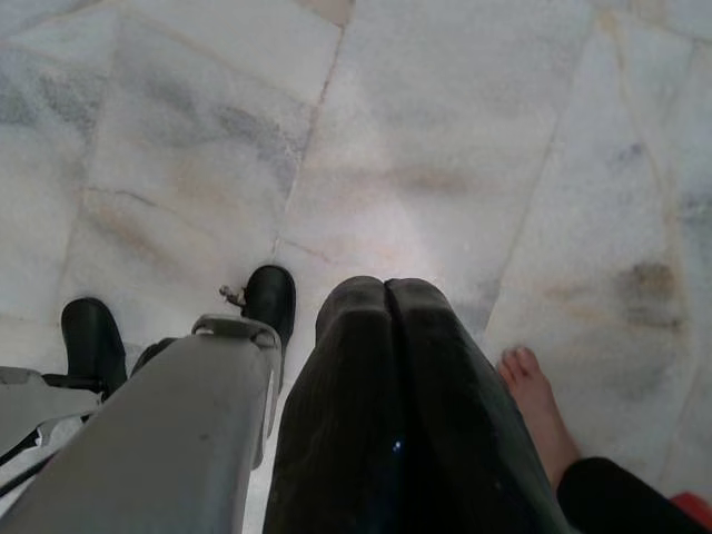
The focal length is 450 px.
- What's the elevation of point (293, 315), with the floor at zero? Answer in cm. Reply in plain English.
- Its height is 1.6 centimetres.
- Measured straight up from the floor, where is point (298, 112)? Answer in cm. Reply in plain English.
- Its height is 0.0 centimetres.
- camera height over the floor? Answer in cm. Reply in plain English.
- The camera is at 64.0 centimetres.
